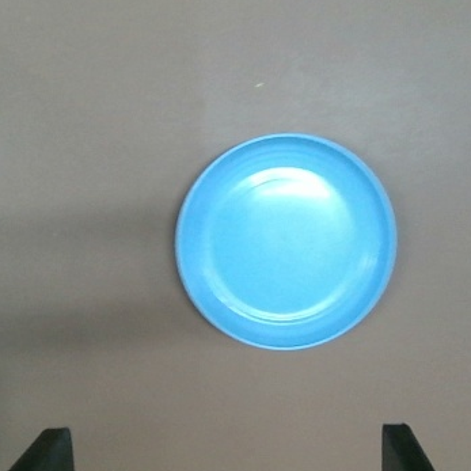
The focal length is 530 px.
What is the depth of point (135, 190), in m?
0.479
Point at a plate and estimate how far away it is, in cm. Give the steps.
Location: (284, 235)
Edge pixels: (175, 241), (395, 241)
Apparent span = 395 − 175 = 220 px
Actual span ≈ 19.9 cm
Distance = focal length × actual span / apparent span = 530 × 19.9 / 220 = 47.9 cm
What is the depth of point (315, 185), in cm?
47.9
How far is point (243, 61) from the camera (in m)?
0.468
